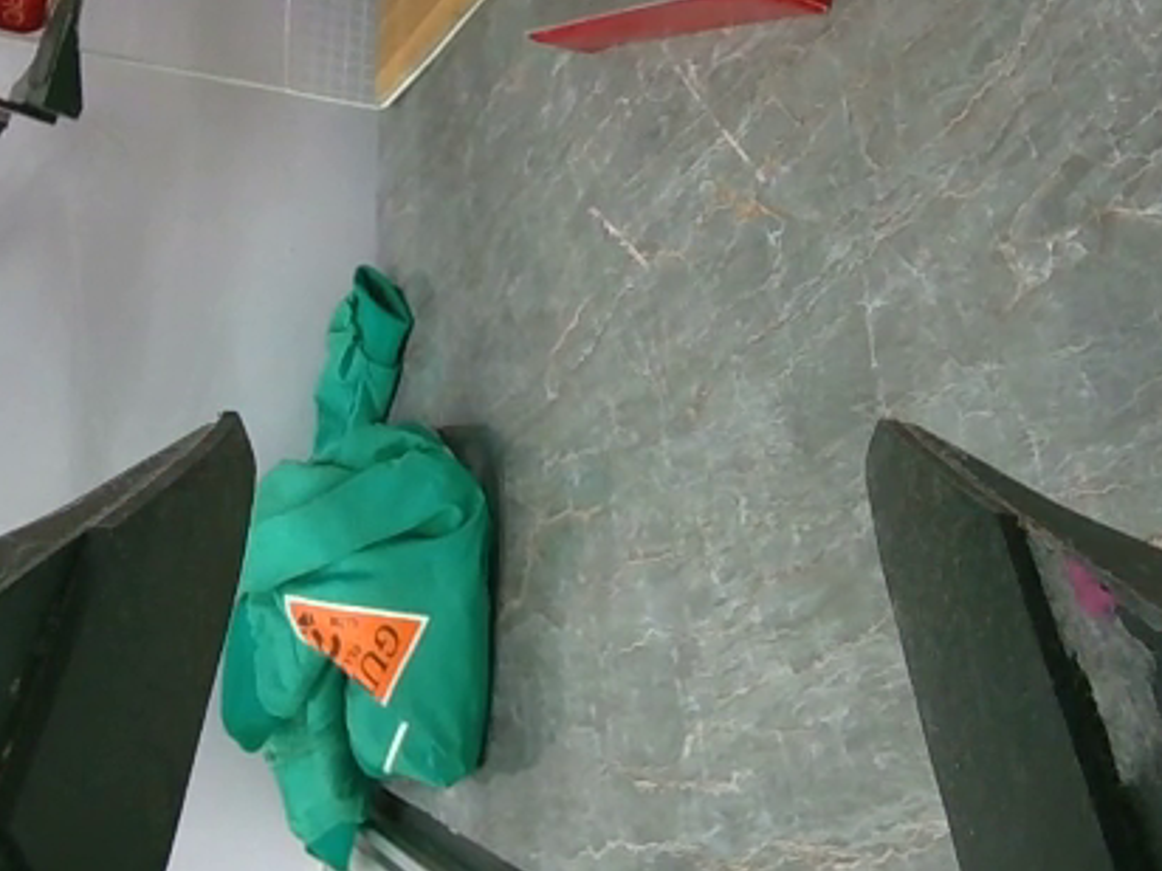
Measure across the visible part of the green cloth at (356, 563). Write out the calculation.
Physical size ≈ 38.8 cm
Edges: (356, 274), (356, 832)
Size in pixels = 832 − 274 = 558 px
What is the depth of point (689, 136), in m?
0.487
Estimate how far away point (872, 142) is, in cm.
38.4
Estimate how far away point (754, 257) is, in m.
0.437
